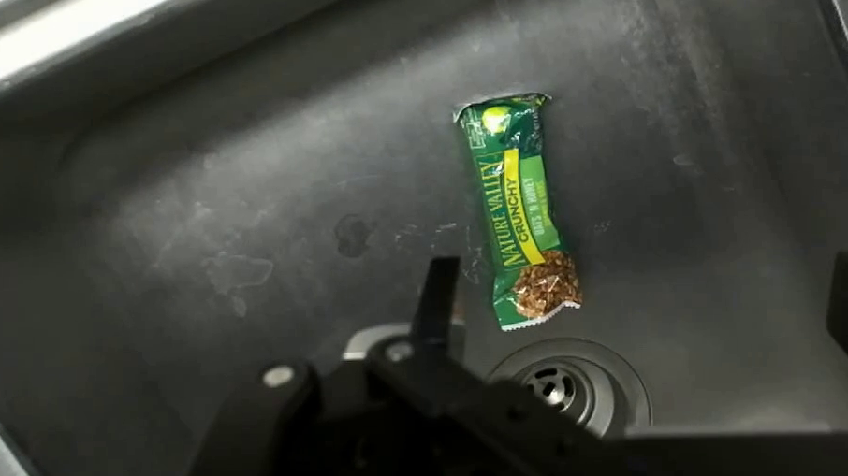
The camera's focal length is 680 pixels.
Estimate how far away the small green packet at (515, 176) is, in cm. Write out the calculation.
Physical span ≈ 12.8 cm
Endpoints: (500, 98), (544, 320)
Span in the image = sqrt((544 - 500)^2 + (320 - 98)^2) = 226 px
Distance = focal length * physical span / span in the image = 680 * 12.8 / 226 = 38.5 cm
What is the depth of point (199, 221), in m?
0.370
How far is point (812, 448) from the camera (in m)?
0.090
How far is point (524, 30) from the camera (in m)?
0.376
